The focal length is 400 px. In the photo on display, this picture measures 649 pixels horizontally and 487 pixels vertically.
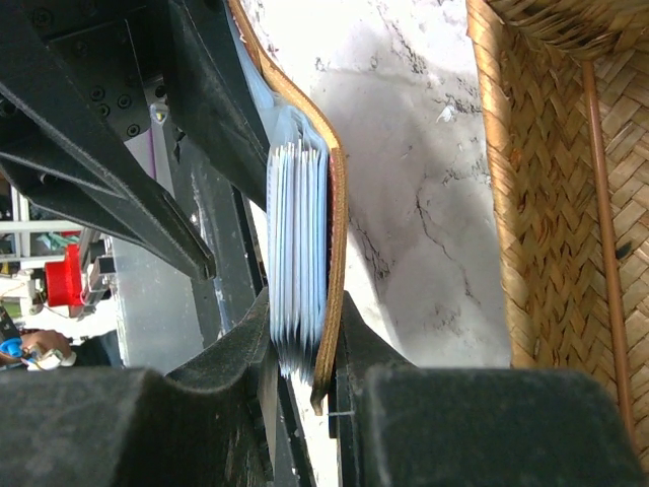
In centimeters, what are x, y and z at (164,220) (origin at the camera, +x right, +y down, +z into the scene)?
(-5.1, -0.8, 12.4)

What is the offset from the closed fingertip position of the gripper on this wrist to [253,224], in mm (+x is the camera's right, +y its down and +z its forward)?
(-54, -37, 168)

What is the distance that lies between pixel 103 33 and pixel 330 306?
0.432 feet

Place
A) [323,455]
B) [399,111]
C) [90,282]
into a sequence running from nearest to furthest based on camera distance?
[399,111] < [323,455] < [90,282]

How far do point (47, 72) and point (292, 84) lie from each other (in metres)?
0.067

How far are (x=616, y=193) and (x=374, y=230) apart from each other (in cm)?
10.4

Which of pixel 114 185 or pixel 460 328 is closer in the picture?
pixel 114 185

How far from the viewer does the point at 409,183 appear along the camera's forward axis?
181 mm

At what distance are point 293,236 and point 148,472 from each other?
67 mm

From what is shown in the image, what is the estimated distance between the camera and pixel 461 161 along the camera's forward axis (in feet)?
0.523

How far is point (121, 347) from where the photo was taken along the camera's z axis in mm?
729

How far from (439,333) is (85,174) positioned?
149mm

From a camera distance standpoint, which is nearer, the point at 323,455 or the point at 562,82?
the point at 562,82

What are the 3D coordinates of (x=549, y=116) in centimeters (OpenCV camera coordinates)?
(6.1, -3.6, 10.8)

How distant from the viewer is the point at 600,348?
119 millimetres

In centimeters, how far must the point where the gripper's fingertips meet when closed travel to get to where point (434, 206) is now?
6.7

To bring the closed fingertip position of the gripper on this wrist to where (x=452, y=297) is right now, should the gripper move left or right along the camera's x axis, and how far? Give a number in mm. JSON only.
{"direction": "right", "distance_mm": 59}

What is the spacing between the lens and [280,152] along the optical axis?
10.7 cm

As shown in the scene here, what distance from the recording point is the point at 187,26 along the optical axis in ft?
0.429

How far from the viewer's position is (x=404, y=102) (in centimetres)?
18.0

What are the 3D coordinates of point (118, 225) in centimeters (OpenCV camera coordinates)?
(-7.7, -0.8, 14.6)

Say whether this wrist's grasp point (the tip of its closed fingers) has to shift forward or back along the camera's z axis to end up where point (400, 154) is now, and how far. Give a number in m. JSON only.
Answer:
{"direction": "forward", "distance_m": 0.035}

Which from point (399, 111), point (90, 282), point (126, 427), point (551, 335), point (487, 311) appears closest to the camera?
point (126, 427)

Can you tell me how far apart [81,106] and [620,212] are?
0.161 meters

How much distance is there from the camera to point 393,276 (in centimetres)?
19.3

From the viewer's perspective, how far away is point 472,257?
0.159m
